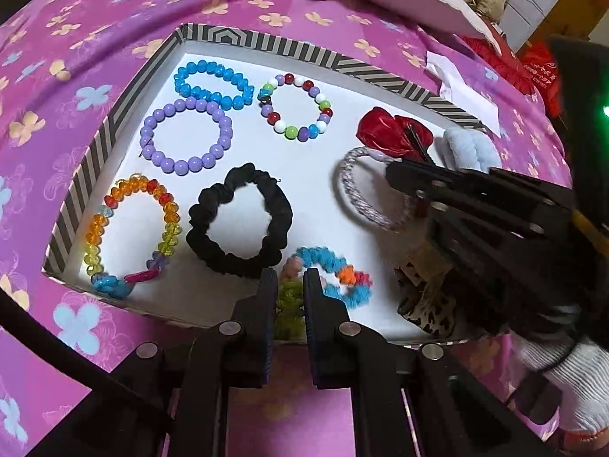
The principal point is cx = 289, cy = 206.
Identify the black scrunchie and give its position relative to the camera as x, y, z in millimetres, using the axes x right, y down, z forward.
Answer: -51, 3, 150
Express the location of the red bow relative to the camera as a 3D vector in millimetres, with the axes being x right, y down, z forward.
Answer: 76, -65, 217
